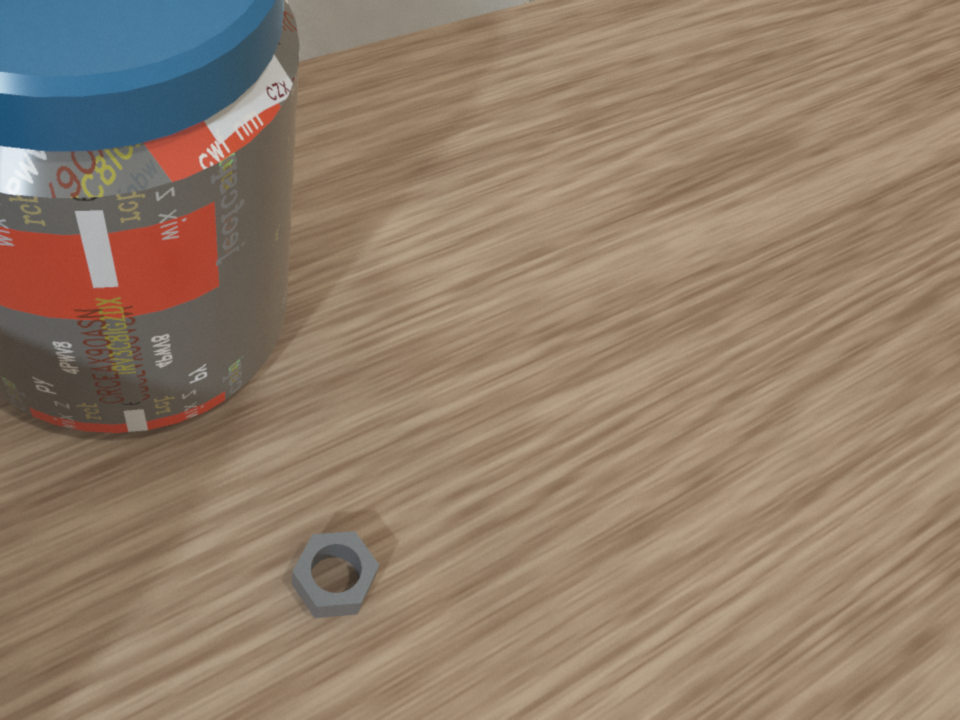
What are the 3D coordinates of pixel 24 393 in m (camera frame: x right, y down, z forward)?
(-0.097, 0.007, 0.203)

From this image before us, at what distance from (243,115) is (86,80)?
0.097 feet

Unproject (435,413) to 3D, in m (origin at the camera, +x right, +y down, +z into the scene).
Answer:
(-0.011, 0.013, 0.239)

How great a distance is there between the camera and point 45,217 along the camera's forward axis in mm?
151

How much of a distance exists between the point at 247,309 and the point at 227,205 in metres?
0.037

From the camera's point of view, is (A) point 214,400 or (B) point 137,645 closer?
(B) point 137,645

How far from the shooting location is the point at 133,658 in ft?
0.642

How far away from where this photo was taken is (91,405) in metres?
0.203

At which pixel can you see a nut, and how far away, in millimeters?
(346, 551), 211 millimeters

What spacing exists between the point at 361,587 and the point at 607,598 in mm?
58

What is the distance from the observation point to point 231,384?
0.220 m

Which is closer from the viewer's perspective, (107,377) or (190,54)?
(190,54)

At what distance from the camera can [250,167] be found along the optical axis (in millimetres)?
166

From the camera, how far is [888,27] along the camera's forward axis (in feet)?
1.199

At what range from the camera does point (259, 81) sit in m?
0.163

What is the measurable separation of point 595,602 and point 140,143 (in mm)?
140

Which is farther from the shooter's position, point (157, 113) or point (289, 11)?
point (289, 11)

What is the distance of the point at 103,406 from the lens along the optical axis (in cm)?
20.3
